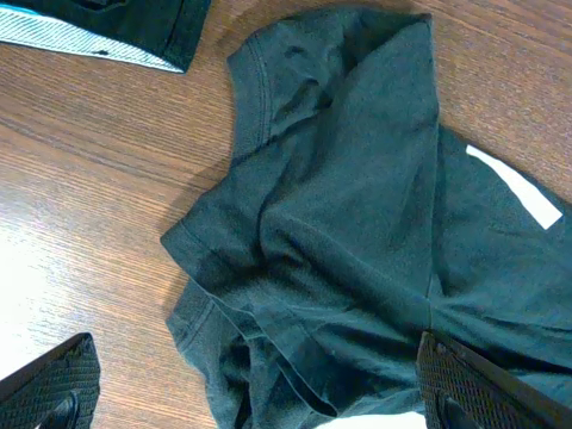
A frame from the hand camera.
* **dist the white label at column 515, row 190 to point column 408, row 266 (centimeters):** 9
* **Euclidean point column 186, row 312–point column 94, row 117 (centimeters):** 15
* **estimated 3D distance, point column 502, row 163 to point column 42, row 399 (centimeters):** 30
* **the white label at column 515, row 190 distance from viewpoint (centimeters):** 29
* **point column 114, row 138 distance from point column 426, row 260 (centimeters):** 23
